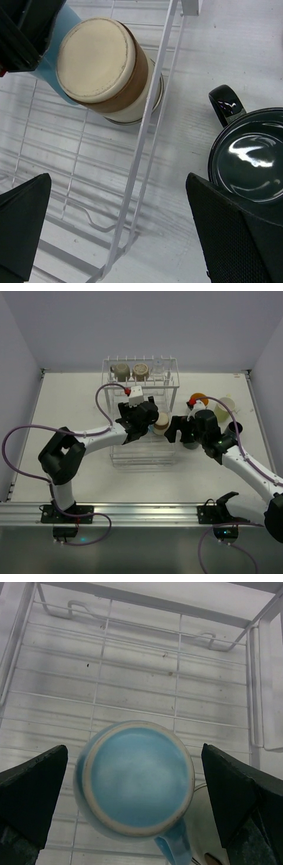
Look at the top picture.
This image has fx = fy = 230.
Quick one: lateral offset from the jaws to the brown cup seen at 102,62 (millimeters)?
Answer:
Left: 10 mm.
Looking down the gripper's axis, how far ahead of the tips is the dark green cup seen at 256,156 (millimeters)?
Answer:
About 57 mm.
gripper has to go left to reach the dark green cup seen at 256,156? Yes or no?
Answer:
No.
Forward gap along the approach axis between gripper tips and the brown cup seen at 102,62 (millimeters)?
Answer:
About 67 mm.
